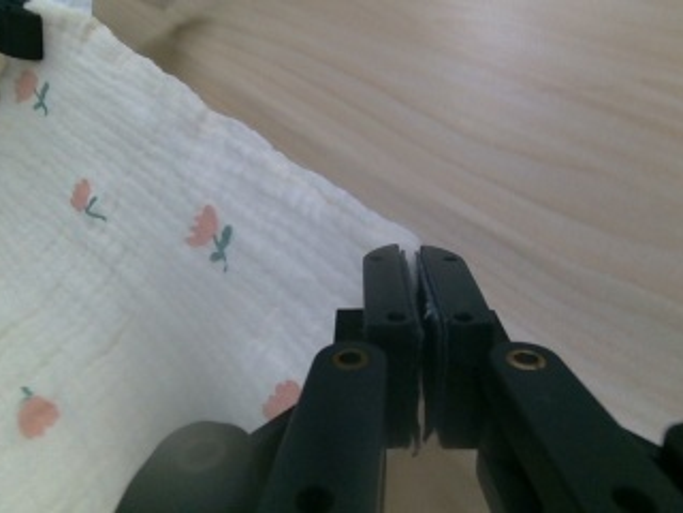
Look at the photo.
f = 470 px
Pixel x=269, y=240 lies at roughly 17 cm from the camera.
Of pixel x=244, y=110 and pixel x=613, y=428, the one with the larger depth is pixel x=244, y=110.
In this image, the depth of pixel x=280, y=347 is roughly 15 cm.
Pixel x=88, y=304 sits 20 cm from the camera.
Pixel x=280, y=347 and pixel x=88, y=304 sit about 9 cm from each other.
